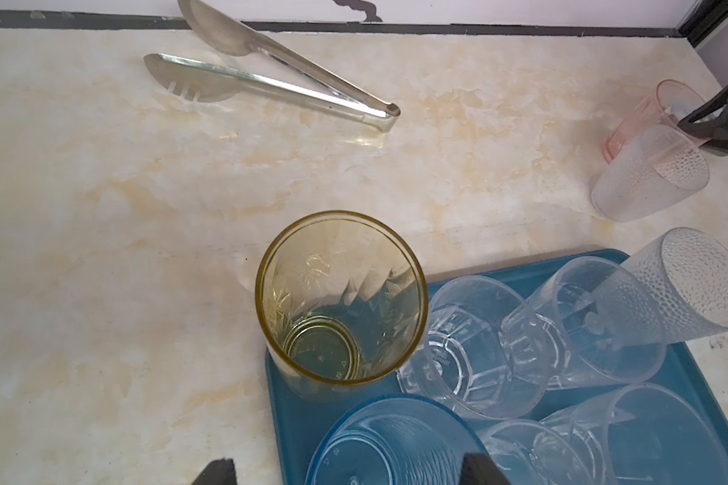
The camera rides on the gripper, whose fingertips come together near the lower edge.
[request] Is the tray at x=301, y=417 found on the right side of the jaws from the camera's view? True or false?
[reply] false
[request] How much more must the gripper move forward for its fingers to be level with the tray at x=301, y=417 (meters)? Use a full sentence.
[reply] In the gripper's forward direction, the gap from the tips to the tray at x=301, y=417 measures 0.147 m.
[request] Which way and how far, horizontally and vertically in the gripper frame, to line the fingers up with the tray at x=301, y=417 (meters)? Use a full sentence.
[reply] In the end effector's frame, pointing the fingers straight at the tray at x=301, y=417 calls for a shift of 0.031 m left and 0.141 m down.
